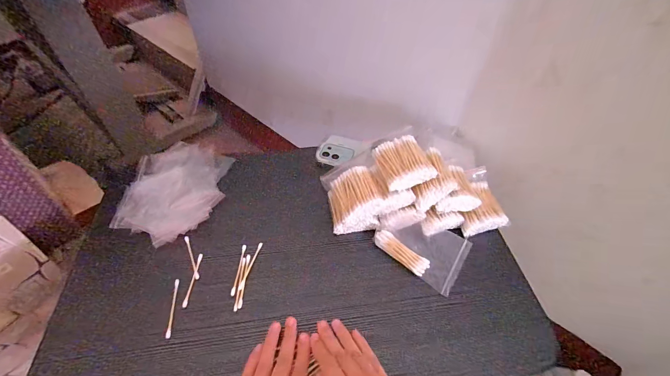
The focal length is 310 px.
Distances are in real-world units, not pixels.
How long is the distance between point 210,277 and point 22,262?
313 mm

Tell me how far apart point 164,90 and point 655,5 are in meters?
1.65

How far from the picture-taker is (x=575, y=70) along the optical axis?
0.51 m

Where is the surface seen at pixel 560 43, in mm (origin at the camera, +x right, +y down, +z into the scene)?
(372, -238, 511)

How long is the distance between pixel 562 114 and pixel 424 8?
1.150 ft

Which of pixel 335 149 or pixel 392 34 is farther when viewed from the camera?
pixel 392 34

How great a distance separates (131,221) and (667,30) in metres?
0.75

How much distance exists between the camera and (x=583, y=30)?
1.561 feet

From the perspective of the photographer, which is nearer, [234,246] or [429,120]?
[234,246]

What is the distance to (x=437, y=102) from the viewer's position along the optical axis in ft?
2.29

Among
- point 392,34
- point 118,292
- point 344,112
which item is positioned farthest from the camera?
point 344,112

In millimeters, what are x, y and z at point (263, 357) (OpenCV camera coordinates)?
(-77, 183, 334)

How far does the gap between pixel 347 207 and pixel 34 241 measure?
0.48 metres

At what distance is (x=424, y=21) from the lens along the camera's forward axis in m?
0.67

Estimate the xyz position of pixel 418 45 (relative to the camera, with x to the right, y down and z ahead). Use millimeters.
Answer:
(185, -317, 690)

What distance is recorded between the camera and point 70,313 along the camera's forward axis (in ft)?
1.13

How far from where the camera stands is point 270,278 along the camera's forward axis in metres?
0.42

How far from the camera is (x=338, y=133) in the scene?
80.7 cm

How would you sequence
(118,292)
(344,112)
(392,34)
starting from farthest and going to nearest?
(344,112) → (392,34) → (118,292)

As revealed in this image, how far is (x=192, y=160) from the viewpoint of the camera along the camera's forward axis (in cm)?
50.8

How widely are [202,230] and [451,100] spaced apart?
56.1 centimetres

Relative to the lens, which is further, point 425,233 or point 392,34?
point 392,34

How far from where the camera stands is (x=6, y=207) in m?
0.43
